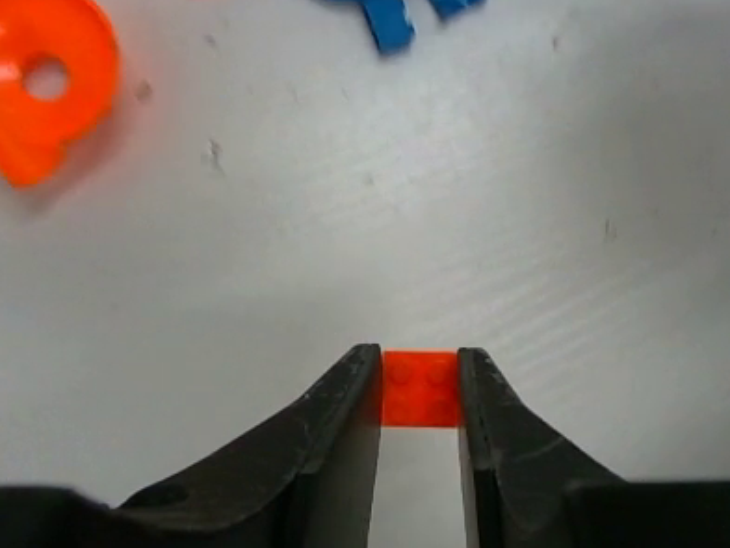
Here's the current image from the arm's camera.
The point at (337, 372) is at a depth of 5.0 inches.
The camera is separated from the point at (10, 327) by 8.4 inches.
In this image, the depth of the point at (498, 64) is roughly 8.7 inches.
The point at (329, 470) is at a depth of 3.5 inches.
The camera sees the point at (45, 15) at a depth of 8.1 inches.
The point at (10, 327) and the point at (45, 15) are 3.4 inches apart.
The distance from the point at (498, 64) to the point at (80, 192) is 5.0 inches.
